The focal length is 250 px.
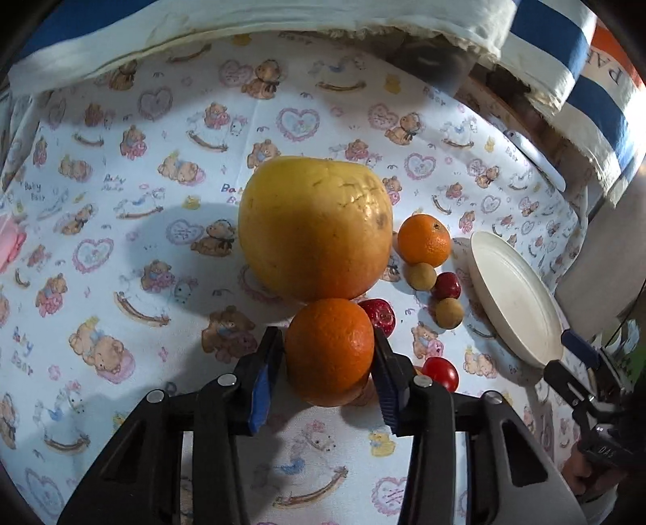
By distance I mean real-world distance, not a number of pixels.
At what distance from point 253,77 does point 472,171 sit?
0.810 ft

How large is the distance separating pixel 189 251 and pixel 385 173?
0.20 m

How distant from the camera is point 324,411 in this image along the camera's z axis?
112 mm

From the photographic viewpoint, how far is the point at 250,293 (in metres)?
0.14

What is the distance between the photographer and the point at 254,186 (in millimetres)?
111

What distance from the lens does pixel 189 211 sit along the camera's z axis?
0.17 m

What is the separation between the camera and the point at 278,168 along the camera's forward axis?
0.11 m

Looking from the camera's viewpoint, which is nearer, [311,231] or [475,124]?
[311,231]

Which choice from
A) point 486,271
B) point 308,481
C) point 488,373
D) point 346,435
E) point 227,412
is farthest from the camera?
point 486,271

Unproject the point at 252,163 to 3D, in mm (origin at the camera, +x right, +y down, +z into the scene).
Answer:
(-63, -97, 205)

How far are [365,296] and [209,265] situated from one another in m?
0.11

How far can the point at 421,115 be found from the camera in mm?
182

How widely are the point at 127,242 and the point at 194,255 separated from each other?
5.5 cm

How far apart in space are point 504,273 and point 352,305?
0.28 meters

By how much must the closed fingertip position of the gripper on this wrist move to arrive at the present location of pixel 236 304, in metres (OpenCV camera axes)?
(-0.049, -0.014, 0.006)

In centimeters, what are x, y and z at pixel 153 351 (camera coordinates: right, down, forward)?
(-8.7, 4.2, 10.2)

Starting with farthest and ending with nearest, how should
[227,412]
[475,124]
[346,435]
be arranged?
[475,124], [346,435], [227,412]

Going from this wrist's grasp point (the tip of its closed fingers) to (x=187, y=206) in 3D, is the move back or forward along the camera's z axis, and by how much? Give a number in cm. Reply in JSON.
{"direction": "forward", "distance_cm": 4.2}

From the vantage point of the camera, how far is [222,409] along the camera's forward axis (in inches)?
2.37

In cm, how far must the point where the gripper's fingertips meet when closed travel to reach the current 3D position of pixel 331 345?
4.1

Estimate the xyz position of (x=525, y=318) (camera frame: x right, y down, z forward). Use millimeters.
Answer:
(250, 60, 223)

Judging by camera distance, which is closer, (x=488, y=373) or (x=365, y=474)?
(x=365, y=474)

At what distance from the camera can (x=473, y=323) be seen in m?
0.19

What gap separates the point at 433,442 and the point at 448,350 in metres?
0.14

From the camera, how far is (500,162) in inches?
8.54

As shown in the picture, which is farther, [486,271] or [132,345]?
[486,271]

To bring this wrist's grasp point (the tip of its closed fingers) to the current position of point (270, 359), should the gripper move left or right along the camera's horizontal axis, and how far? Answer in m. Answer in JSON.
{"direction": "left", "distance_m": 0.020}
